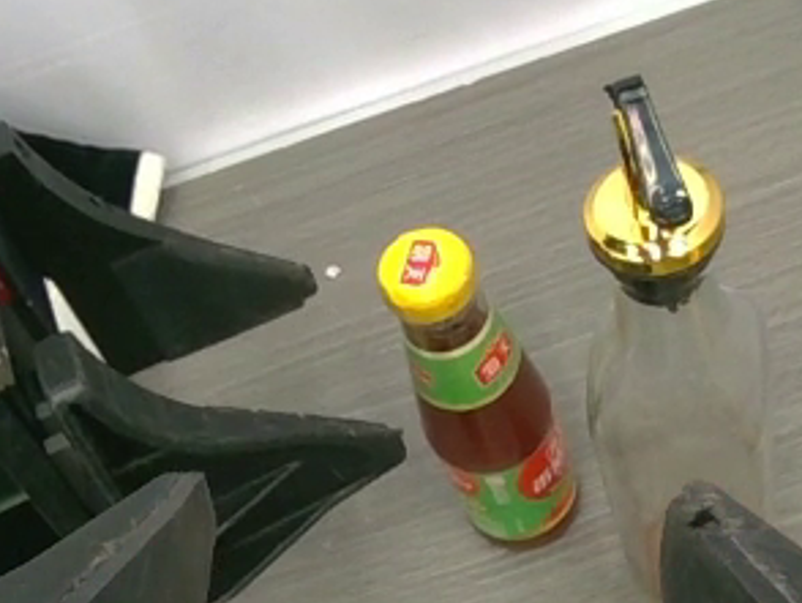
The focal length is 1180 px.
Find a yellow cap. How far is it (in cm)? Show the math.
Location: (426, 279)
Edge pixels: (382, 290), (472, 260)
Apparent size = √((472 − 382)² + (290 − 260)²) = 95 px
Actual size ≈ 3.2 cm
Distance from the camera = focal length × actual size / apparent size = 1180 × 3.2 / 95 = 39.7 cm
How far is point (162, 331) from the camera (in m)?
0.41
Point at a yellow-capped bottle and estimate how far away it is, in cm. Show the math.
Location: (484, 396)
Edge pixels: (418, 404), (533, 368)
Apparent size = √((533 − 418)² + (404 − 368)²) = 121 px
Actual size ≈ 4.5 cm
Distance from the camera = focal length × actual size / apparent size = 1180 × 4.5 / 121 = 43.9 cm
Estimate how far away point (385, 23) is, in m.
0.69
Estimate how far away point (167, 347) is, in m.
0.41
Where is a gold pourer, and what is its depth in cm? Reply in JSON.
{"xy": [653, 206], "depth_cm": 26.9}
